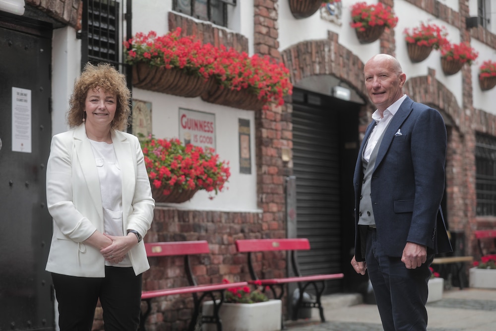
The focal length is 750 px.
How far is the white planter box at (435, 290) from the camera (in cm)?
1082.8
